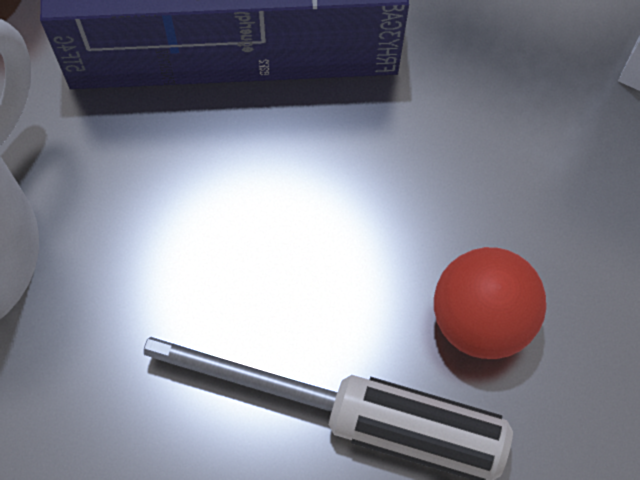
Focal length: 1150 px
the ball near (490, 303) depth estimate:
42.0 cm
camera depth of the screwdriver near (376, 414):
42.3 cm
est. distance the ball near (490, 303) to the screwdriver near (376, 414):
5.8 cm
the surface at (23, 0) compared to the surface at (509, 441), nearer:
The surface at (509, 441)
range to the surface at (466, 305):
42.3 cm
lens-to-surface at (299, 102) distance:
49.2 cm
